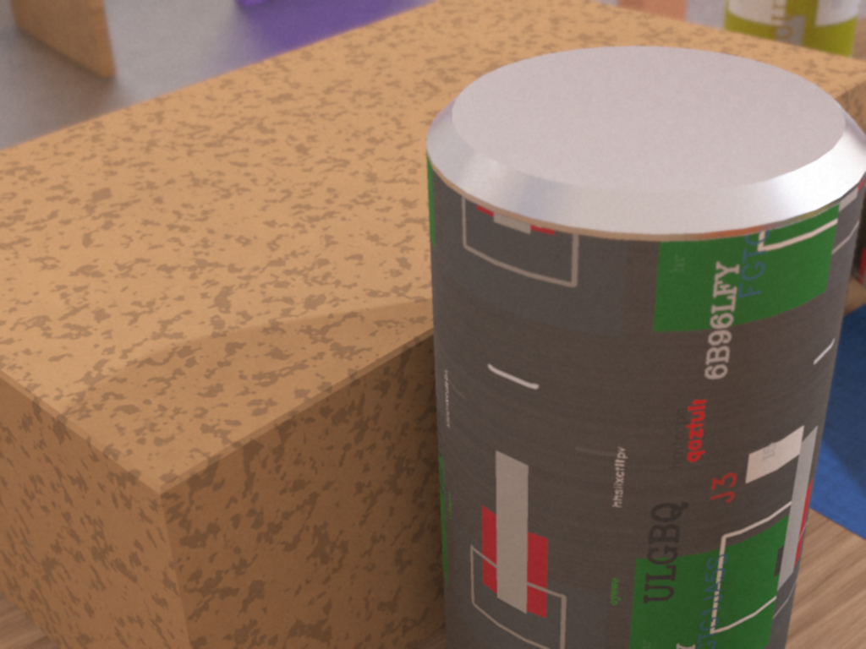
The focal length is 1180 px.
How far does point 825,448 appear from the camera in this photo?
0.991 feet

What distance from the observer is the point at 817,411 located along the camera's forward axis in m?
0.183

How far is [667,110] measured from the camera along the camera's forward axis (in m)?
0.178

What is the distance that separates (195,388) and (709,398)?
0.087 meters

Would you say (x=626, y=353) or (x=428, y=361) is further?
(x=428, y=361)

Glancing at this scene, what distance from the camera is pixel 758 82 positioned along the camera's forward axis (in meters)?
0.186

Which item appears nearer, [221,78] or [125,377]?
[125,377]

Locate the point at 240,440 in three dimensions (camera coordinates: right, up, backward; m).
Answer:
(-0.031, -0.019, -0.190)

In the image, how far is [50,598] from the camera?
0.795 ft

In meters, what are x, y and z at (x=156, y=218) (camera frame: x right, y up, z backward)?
(-0.060, 0.023, -0.259)

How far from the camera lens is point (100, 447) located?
0.190m

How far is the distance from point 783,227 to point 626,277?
0.071 ft

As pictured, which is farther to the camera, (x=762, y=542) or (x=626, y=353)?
(x=762, y=542)

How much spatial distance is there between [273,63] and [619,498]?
207 mm

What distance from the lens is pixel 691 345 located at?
0.162 meters

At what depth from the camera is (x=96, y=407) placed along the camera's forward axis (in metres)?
0.199

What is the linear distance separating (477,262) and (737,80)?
5.4 centimetres
